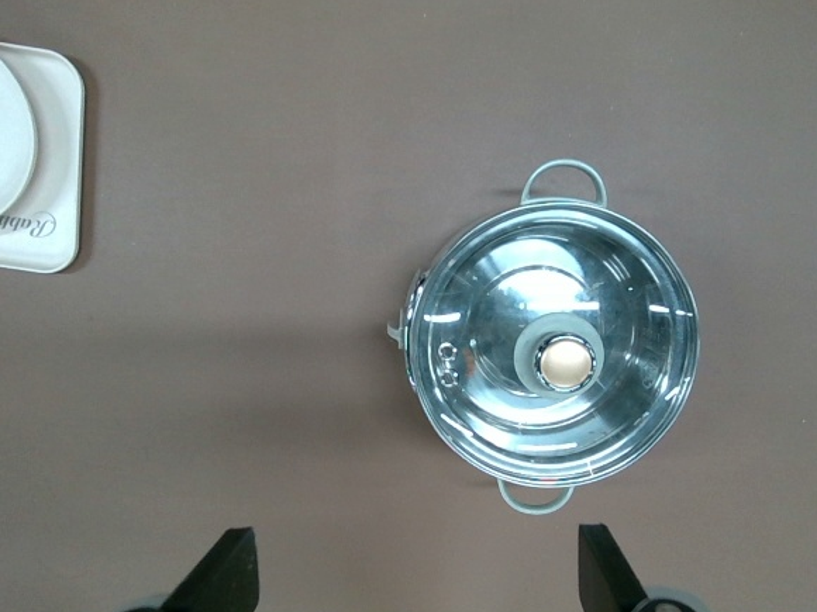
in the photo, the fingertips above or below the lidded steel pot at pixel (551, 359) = Below.
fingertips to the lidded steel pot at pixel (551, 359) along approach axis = 24.1 centimetres.
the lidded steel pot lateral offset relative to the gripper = 8.5 centimetres right.
